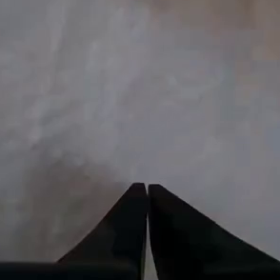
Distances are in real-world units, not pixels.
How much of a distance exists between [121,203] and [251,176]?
0.08 m

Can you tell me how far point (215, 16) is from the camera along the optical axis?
0.499ft

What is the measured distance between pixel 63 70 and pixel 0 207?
0.204 feet

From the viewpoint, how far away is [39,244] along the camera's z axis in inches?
4.71

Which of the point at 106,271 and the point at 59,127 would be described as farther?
the point at 59,127

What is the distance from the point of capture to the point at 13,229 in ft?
0.39

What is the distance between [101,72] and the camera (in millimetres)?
135

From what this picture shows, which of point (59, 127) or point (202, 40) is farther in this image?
point (202, 40)

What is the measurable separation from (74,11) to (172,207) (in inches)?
3.88

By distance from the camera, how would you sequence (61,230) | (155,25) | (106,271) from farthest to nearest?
(155,25)
(61,230)
(106,271)

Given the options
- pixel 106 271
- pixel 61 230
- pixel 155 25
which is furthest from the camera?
pixel 155 25

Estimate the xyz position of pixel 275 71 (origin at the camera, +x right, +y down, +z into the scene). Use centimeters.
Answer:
(6.6, -3.3, 15.7)

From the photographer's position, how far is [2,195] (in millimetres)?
119

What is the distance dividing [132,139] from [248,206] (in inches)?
2.41

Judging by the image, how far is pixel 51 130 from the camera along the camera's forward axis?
0.415 ft

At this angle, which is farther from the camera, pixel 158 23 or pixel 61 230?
pixel 158 23

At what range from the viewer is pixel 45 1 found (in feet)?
0.43

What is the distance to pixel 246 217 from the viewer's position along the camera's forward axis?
143 millimetres

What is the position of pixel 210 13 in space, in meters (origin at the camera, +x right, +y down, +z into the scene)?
(0.033, -0.061, 0.152)

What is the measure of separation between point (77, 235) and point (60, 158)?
0.106ft

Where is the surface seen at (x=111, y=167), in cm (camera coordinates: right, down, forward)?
(-1.2, 1.2, 13.1)

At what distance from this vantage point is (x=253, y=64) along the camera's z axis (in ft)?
0.51

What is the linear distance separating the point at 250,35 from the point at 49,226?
0.13 m
